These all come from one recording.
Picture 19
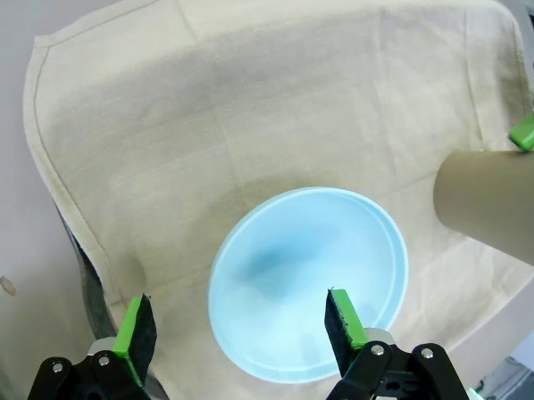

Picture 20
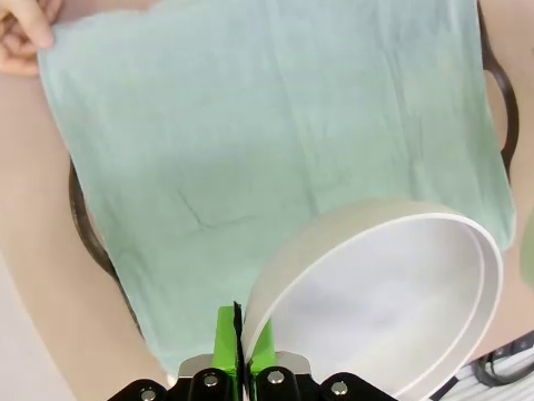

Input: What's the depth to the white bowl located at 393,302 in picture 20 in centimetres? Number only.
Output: 17.3
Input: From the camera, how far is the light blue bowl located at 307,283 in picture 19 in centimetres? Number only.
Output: 18.3
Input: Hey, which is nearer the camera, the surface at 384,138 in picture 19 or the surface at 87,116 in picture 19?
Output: surface at 87,116 in picture 19
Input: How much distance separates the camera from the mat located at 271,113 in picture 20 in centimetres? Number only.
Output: 34.6
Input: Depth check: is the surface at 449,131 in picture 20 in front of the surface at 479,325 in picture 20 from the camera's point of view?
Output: No
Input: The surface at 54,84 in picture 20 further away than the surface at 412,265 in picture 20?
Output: Yes
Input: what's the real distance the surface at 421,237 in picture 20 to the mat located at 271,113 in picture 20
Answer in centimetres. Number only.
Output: 22.2
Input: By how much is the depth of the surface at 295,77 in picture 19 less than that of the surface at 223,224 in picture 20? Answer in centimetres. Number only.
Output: 16.6
